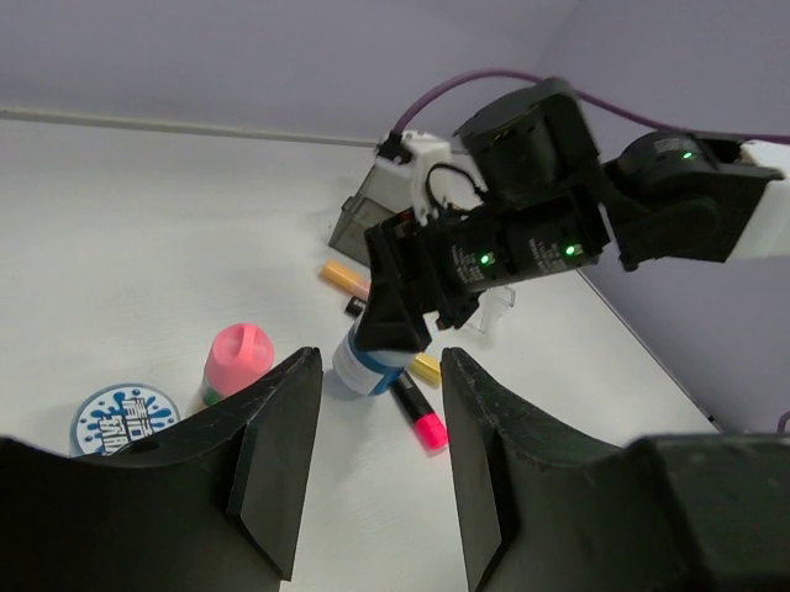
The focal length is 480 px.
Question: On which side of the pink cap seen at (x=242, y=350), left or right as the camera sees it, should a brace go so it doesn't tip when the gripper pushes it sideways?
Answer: left

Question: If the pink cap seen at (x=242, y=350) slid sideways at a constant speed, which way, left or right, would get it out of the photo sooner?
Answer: left

